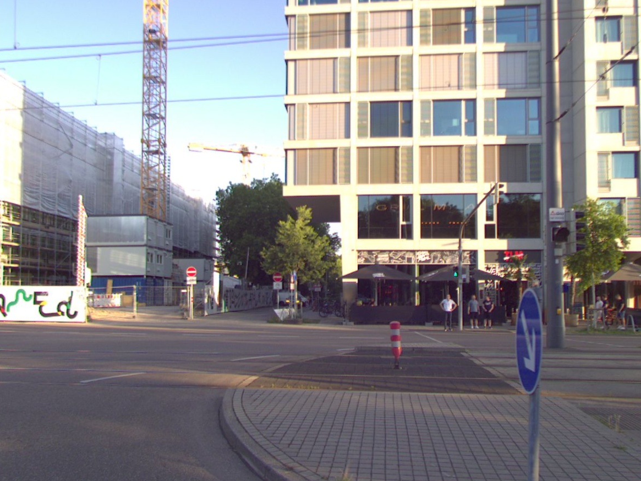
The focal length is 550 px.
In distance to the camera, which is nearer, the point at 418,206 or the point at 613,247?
the point at 613,247

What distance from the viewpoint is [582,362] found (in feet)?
36.5

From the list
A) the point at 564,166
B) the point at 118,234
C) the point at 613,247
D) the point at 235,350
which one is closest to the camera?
the point at 235,350

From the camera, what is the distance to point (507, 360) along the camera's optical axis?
37.8 ft

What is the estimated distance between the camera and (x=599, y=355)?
12.3 m

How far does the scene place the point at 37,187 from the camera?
186 feet

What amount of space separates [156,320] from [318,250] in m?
11.2

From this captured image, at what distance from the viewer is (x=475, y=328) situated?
29336 mm

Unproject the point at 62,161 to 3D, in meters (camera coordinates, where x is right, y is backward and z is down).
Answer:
(-29.07, -61.56, -8.62)

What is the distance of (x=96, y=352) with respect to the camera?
43.2 feet

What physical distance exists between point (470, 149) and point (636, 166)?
1000 centimetres

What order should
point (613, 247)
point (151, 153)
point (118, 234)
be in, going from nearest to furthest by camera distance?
point (613, 247)
point (118, 234)
point (151, 153)

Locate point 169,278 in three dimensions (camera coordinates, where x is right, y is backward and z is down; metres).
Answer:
(-16.04, -57.78, 3.95)

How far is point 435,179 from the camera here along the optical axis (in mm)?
37464

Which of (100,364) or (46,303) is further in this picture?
(46,303)

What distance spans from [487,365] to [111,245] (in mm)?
46857

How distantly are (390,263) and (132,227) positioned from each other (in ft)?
87.8

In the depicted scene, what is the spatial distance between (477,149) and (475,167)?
3.85 ft

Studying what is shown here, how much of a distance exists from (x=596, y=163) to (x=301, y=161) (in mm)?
18780

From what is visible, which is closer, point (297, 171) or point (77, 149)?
point (297, 171)

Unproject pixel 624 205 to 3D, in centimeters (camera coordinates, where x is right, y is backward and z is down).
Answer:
(1879, -3460, -208)

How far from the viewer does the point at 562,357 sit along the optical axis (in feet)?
39.2

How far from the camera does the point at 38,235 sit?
59607mm
